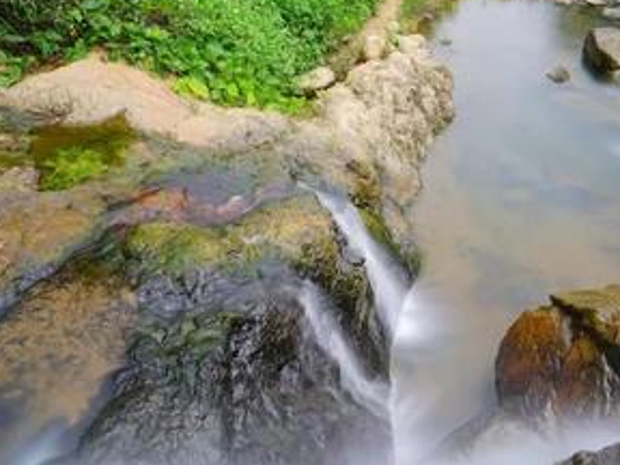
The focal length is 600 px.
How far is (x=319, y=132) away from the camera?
3816 millimetres

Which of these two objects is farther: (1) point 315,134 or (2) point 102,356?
(1) point 315,134

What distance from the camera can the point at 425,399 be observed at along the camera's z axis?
298 cm

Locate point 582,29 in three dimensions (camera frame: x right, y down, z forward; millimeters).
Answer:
(3936, -2935, 7873)

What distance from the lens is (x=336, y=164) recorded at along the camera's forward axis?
366 cm

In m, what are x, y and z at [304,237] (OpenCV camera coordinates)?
(0.00, 0.01, 2.85)

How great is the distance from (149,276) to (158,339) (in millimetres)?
278

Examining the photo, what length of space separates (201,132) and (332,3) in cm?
227

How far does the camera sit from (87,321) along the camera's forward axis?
2487mm

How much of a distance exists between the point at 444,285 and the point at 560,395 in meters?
1.14

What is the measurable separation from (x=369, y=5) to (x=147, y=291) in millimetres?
4455

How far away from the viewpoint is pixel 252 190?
10.5ft

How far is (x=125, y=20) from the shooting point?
12.8 ft

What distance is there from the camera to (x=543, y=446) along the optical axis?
2478 millimetres

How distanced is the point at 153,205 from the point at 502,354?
1817 mm

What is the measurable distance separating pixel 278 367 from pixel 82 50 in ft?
7.79

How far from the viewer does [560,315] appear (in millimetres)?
2740

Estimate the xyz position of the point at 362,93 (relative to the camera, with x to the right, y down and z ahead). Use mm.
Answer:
(420, -1067, 4432)

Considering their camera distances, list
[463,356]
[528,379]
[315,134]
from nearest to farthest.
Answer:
[528,379]
[463,356]
[315,134]

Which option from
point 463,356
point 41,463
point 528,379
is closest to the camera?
point 41,463

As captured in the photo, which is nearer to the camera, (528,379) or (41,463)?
(41,463)

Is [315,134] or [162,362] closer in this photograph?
[162,362]

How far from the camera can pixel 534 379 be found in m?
2.68
